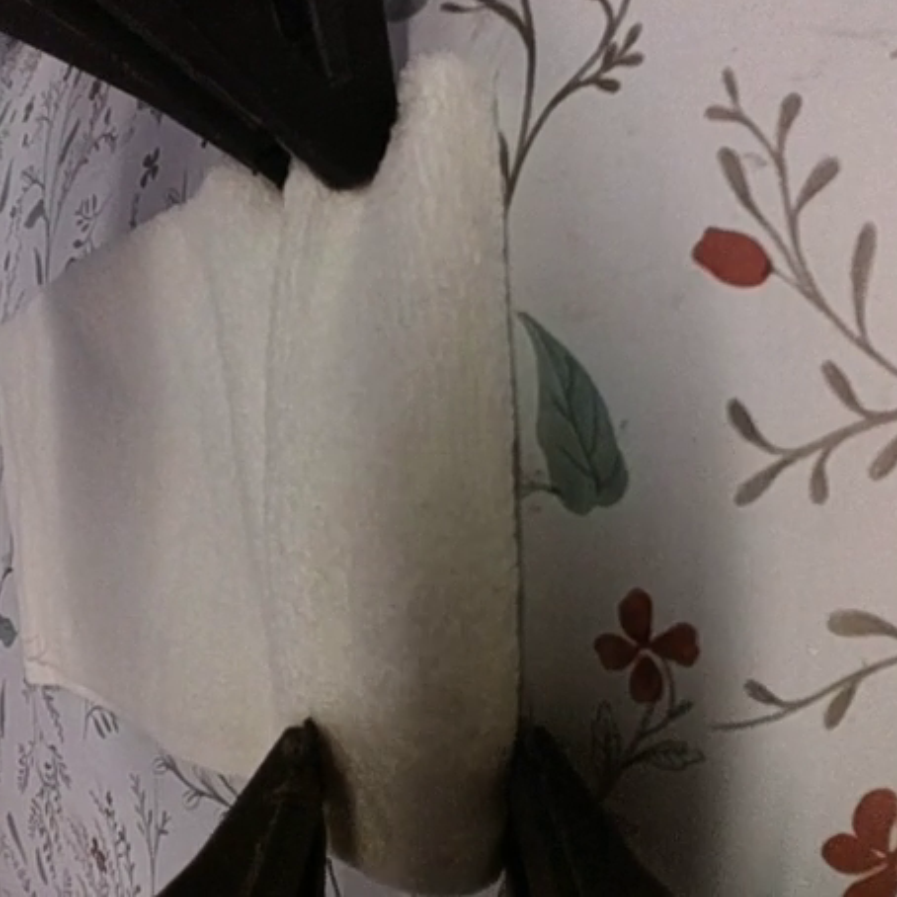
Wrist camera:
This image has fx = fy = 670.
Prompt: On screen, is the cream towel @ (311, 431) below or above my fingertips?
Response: Above.

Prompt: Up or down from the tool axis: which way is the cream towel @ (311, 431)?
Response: Up.

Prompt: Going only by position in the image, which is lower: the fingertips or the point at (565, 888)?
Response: The point at (565, 888).

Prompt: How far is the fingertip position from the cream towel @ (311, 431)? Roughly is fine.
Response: 5 cm.

